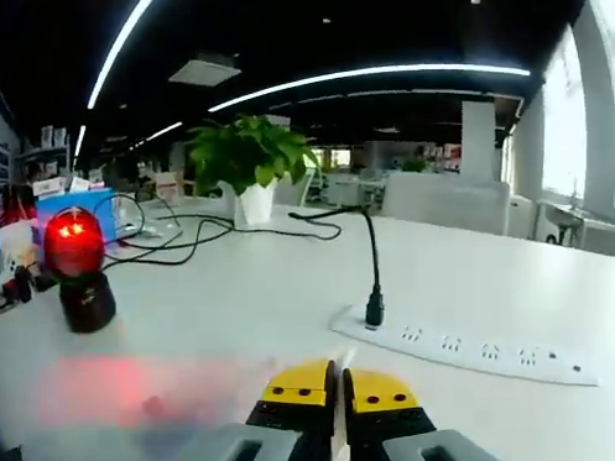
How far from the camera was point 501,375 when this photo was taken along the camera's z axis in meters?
0.151

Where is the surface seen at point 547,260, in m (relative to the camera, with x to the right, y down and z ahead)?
(0.518, 0.063, 0.392)

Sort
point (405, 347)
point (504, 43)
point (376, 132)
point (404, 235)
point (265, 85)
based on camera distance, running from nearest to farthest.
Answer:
point (405, 347) → point (404, 235) → point (504, 43) → point (265, 85) → point (376, 132)

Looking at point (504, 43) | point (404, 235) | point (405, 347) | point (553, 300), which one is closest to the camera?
point (405, 347)

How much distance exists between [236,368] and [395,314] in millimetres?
178

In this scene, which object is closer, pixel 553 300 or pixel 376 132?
pixel 553 300

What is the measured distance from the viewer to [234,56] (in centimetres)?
311.9

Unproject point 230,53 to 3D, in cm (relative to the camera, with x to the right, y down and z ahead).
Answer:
(-121.4, -251.2, 303.7)

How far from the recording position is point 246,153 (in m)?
0.625

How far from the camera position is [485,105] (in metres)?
3.749

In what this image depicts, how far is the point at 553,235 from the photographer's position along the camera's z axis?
140.1 centimetres

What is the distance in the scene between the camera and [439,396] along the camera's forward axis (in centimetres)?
14.9

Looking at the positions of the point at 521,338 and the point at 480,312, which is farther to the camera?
the point at 480,312

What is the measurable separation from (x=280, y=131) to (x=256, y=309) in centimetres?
50.0

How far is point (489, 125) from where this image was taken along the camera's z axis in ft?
12.480

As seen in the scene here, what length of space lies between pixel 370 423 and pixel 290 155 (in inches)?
25.42

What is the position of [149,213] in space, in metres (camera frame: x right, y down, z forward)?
(-0.698, -0.078, 0.994)

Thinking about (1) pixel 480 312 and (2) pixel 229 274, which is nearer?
(1) pixel 480 312

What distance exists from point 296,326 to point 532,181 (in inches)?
178.84

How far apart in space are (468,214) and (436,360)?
26.93 inches

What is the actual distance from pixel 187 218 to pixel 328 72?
378.6 centimetres

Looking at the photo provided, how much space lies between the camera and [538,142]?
2659 mm

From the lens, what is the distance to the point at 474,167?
161.33 inches
